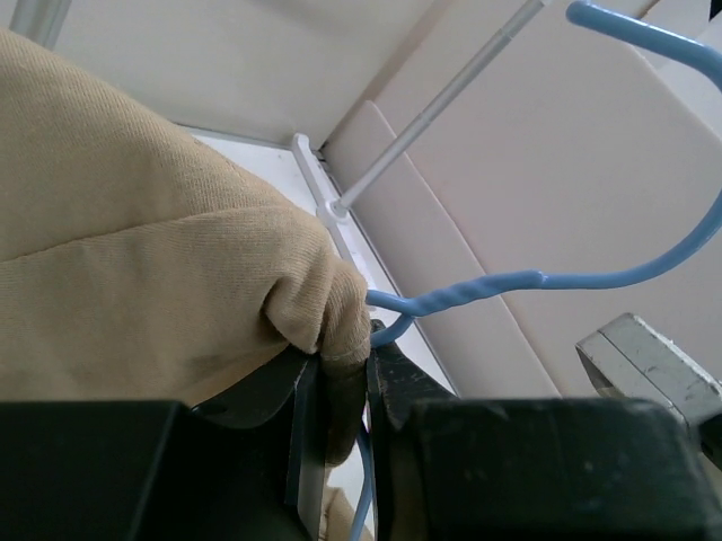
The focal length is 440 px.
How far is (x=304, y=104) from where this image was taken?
2.662 feet

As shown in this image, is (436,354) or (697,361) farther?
(436,354)

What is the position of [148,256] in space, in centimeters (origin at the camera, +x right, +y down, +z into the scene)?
(-5.6, -0.5, 11.4)

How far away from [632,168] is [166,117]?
0.70 m

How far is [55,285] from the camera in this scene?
0.393ft

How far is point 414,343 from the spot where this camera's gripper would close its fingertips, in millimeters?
661

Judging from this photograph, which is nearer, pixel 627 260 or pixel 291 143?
pixel 627 260

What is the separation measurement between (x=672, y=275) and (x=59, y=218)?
734 millimetres

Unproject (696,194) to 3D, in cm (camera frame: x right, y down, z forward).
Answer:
(45.9, -11.4, 60.3)

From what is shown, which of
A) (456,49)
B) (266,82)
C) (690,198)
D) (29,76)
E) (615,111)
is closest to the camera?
(29,76)

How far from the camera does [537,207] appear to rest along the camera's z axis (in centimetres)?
72.7

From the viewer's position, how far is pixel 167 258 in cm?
11.3

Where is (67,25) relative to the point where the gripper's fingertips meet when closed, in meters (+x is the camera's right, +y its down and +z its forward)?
(-0.327, -0.298, 0.340)

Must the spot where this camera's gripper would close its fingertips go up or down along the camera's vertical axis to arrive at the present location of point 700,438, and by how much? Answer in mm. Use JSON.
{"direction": "down", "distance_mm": 33}

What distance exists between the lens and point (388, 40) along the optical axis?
785 millimetres

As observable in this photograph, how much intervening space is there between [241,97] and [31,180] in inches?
26.50

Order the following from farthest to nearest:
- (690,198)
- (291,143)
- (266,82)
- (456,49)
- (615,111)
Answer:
(291,143) → (456,49) → (266,82) → (615,111) → (690,198)

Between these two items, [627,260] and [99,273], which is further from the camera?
[627,260]

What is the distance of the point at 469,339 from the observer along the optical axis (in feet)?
2.69

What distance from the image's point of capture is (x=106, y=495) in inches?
1.17

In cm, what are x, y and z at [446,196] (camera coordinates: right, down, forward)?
(15.2, -14.8, 81.7)

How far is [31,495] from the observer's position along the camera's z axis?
3.0cm

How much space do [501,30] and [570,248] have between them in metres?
0.34

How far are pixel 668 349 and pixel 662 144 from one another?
2.003ft

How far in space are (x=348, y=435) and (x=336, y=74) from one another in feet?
2.56

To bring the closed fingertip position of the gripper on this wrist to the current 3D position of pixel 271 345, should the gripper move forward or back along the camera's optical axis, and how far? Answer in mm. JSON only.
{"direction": "back", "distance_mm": 26}

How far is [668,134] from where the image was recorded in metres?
0.61
